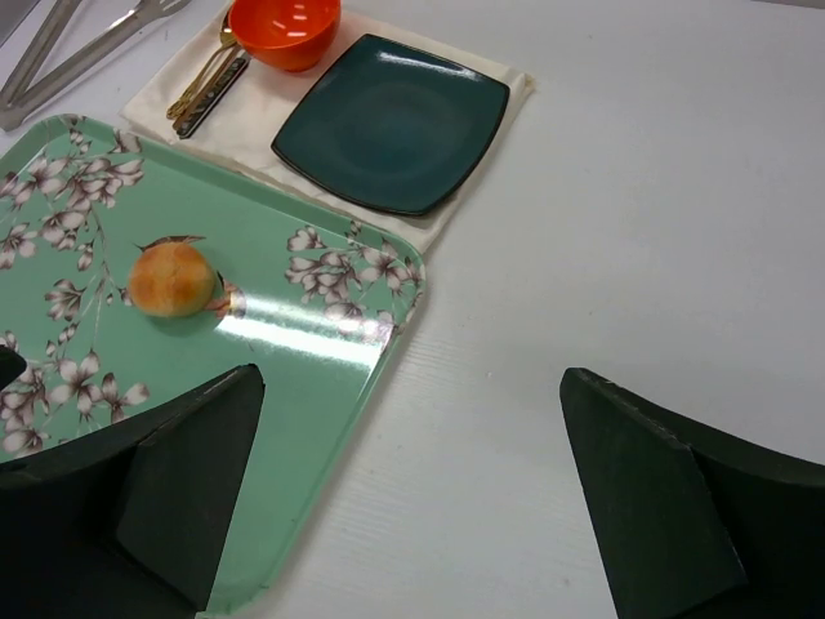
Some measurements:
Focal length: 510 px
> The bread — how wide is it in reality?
Best guess: 6.7 cm.
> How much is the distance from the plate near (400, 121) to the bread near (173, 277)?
Close to 24.6 cm.
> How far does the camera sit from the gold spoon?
Roughly 52.0 cm.
